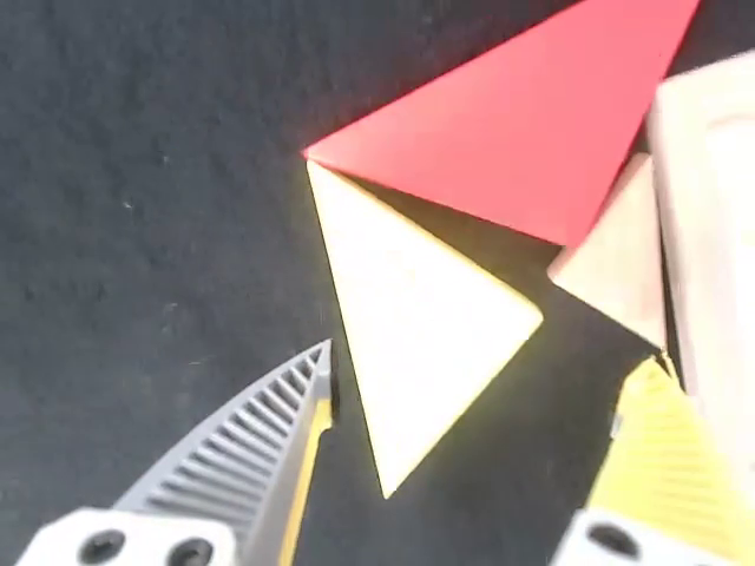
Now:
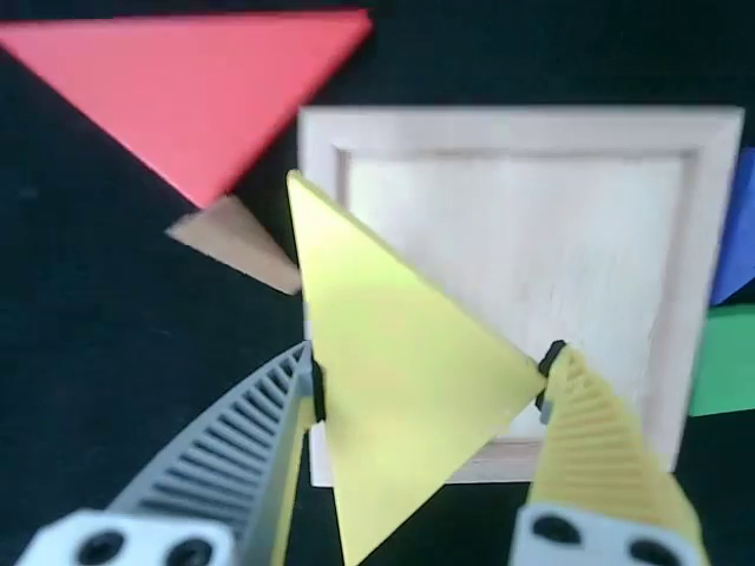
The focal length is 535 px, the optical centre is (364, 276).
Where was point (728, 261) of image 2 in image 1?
out of view
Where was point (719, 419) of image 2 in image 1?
out of view
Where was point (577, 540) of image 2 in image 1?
on the gripper
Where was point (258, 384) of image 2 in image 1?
on the gripper
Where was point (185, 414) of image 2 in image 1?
[536, 463]
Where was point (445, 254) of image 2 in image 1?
out of view
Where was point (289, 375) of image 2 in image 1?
on the gripper
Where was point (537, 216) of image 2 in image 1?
out of view
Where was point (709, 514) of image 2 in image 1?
out of view
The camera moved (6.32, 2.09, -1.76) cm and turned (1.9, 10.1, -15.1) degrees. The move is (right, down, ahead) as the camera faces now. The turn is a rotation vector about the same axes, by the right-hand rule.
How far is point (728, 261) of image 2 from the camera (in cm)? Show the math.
In image 1: out of view, so can't triangulate
Depth ≈ 16.2 cm
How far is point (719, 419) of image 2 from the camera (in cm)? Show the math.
In image 1: out of view, so can't triangulate
Depth ≈ 18.2 cm
